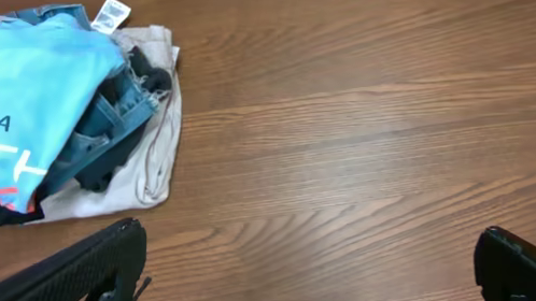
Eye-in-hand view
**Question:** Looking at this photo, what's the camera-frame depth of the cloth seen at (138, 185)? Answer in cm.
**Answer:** 42.7

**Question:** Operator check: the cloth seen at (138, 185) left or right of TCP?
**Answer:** left

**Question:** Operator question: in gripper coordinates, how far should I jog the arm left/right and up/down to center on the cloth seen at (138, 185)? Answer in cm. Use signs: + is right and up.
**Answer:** -21.6, -19.3

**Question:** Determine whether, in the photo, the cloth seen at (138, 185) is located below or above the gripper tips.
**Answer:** above

